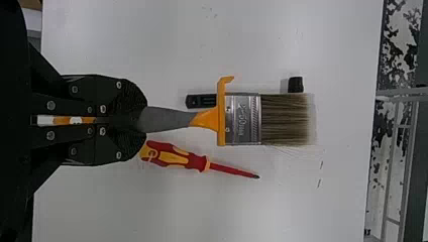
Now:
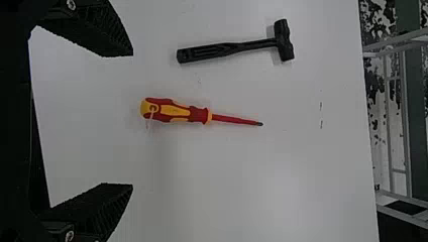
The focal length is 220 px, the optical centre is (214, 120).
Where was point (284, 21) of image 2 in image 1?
[299, 79]
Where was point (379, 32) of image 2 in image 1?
[396, 76]
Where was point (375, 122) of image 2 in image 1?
[376, 165]
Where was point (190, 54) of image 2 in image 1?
[199, 101]
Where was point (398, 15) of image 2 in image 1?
[418, 63]
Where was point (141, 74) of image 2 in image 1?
hidden
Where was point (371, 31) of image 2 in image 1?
[389, 74]
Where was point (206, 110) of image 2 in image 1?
[205, 158]
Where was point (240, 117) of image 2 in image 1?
[238, 167]
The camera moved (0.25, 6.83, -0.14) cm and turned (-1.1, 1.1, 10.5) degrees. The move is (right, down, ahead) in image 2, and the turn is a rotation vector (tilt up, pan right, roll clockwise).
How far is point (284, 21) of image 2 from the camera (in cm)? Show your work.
In image 1: (299, 79)
Lens distortion: small
With the camera's turn undone = (299, 79) rotated by (1.1, -1.1, -10.5) degrees = (285, 61)
Shift in y = 61 - 21 = 40 px
Pixels from centre = 61 - 120 = -59 px
Depth = (focal length * move down - pixels from centre * move ahead) / shift = (220 * 6.83 - (-59) * (-0.14)) / 40 = (1502.6 - 8.26) / 40 = 1494.34 / 40 = 37.4 cm
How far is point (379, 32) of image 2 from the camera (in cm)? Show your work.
In image 1: (396, 76)
Lens distortion: small
With the camera's turn undone = (396, 76) rotated by (1.1, -1.1, -10.5) degrees = (379, 41)
Shift in y = 41 - 32 = 9 px, too small to triangulate
Depth ~ 162.4 cm
